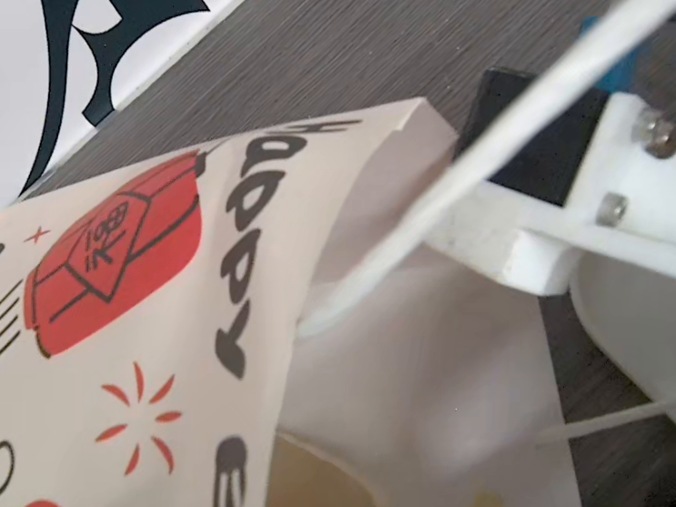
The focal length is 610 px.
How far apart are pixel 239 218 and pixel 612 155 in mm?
81

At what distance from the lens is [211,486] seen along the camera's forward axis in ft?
0.32

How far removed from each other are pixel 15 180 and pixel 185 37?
0.538 feet

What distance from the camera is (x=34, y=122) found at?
40.5 cm

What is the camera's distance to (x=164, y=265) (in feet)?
0.44

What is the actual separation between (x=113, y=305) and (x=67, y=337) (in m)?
0.02

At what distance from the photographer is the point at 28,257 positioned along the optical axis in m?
0.17

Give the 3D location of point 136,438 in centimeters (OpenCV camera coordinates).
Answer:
(-4.0, 3.4, 11.6)

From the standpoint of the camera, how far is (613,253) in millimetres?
141

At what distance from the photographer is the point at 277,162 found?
0.418 feet

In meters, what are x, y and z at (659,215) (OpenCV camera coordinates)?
(0.066, -0.008, 0.145)

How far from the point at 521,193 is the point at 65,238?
0.388ft

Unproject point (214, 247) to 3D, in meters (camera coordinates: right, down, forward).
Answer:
(-0.027, -0.001, 0.126)

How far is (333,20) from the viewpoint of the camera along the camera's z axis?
0.38 meters

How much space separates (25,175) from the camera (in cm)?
42.4

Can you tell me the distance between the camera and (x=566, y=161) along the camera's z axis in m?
0.15
